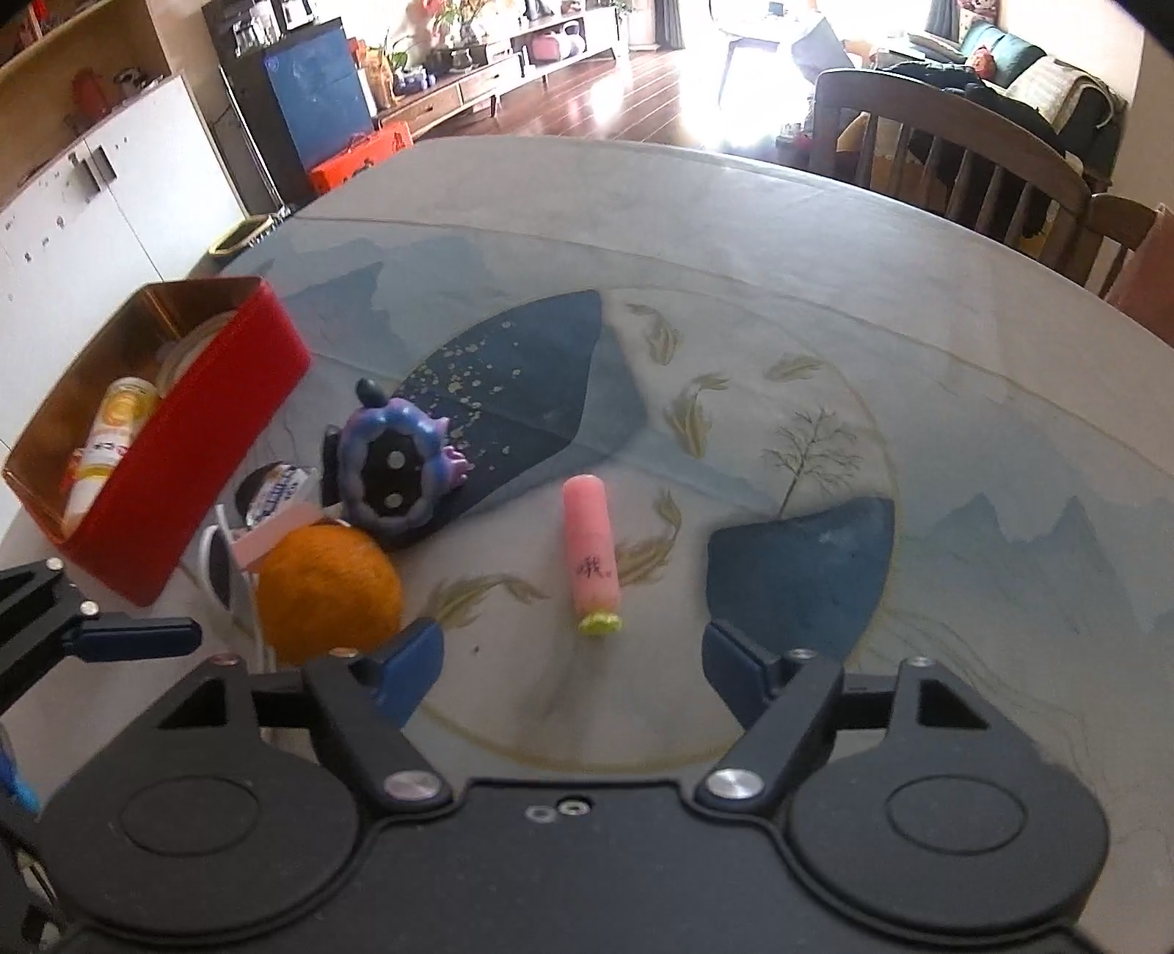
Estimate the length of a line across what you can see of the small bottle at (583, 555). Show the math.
Real span ≈ 1.7 cm
Edge pixels: (565, 558), (613, 551)
Apparent span = √((613 - 565)² + (558 - 551)²) = 49 px
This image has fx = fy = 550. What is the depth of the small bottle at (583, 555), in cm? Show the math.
Depth = focal length × real span / apparent span = 550 × 1.7 / 49 = 19.1 cm
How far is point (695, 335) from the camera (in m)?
0.27
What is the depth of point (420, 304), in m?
0.31
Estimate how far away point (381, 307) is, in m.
0.31
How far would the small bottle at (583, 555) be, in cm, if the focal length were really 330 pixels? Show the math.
Depth = focal length × real span / apparent span = 330 × 1.7 / 49 = 11.4 cm
